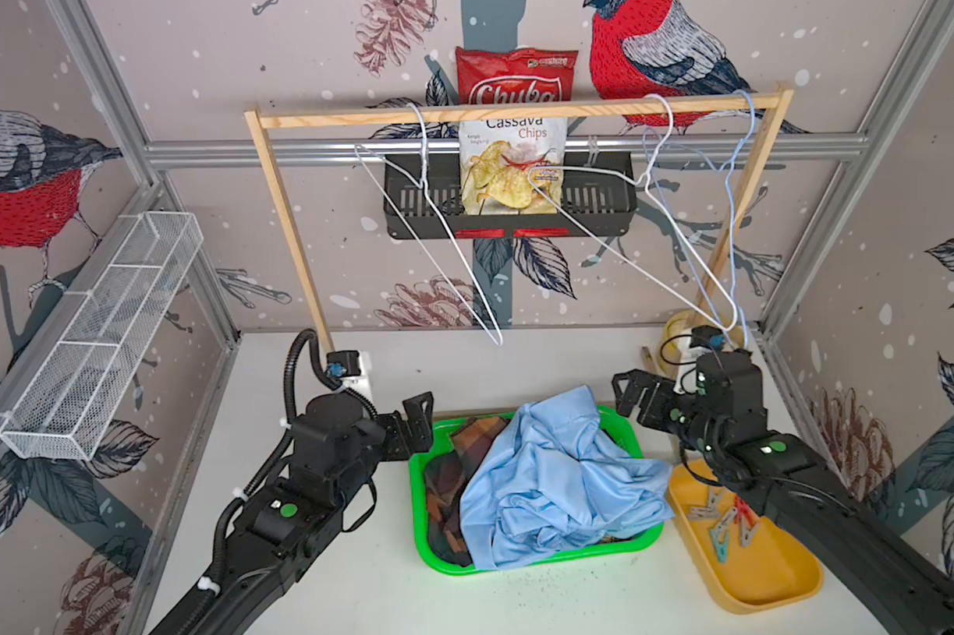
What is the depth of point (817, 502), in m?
0.53
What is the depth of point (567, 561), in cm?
81.0
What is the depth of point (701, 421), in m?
0.67
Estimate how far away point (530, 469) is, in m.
0.82
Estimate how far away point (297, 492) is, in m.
0.57
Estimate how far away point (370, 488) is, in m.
0.69
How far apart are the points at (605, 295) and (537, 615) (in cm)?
68.8
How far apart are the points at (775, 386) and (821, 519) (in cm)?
70.5
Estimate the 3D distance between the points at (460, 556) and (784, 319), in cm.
90.1
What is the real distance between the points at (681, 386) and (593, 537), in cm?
27.3
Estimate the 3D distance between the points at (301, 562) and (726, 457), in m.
0.45
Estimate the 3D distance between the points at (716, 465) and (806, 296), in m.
0.74
